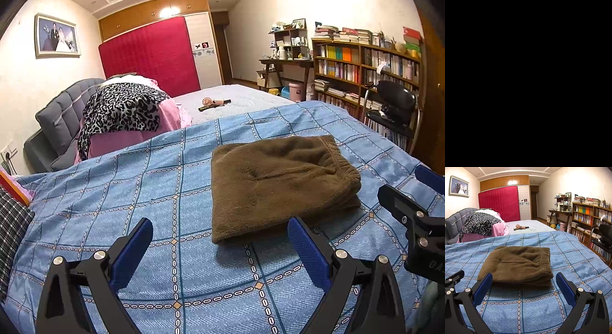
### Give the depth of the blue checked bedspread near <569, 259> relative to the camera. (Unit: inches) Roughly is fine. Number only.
16

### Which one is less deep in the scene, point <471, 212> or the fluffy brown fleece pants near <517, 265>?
fluffy brown fleece pants near <517, 265>

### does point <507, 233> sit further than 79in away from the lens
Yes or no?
no

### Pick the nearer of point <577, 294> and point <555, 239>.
point <577, 294>

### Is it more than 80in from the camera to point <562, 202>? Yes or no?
yes

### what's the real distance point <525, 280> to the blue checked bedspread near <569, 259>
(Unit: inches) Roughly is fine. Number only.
12

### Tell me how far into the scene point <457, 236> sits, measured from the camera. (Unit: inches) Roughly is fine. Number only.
42

